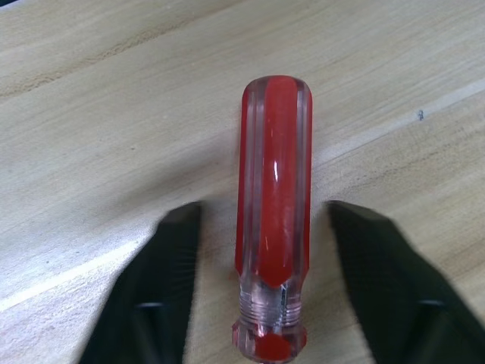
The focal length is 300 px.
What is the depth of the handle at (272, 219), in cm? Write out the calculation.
Real size ~ 2.2 cm
Edges: (237, 218), (309, 221)
Apparent size = sqrt((309 - 237)**2 + (221 - 218)**2) = 72 px
Distance = focal length * real size / apparent size = 300 * 2.2 / 72 = 9.2 cm
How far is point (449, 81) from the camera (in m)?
0.112
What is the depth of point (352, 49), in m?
0.112
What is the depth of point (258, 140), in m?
0.091
